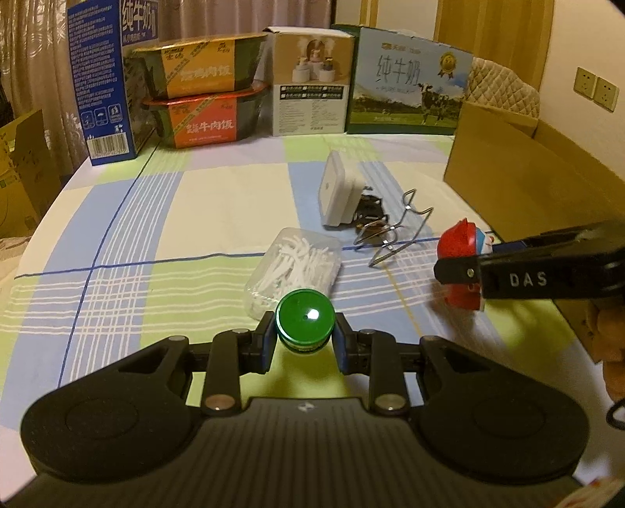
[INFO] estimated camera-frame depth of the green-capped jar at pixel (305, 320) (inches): 5
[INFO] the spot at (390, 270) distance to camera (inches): 10
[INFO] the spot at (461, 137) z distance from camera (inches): 13
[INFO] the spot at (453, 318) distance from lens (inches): 9
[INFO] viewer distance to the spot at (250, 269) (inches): 10
